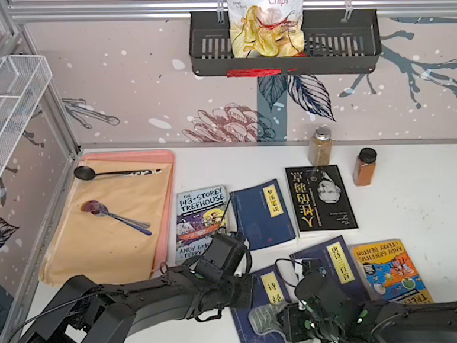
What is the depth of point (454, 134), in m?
1.264
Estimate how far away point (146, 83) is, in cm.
112.5
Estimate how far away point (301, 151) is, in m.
1.205
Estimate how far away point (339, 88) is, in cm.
117.2
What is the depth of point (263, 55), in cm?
88.1
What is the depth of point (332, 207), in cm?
109.1
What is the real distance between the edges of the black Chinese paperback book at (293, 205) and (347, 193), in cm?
14.5
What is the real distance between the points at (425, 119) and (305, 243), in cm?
53.8
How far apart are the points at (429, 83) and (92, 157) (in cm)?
94.9
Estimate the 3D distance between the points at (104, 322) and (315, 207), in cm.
68.1
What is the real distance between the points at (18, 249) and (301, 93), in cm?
81.4
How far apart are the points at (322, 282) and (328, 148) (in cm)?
50.2
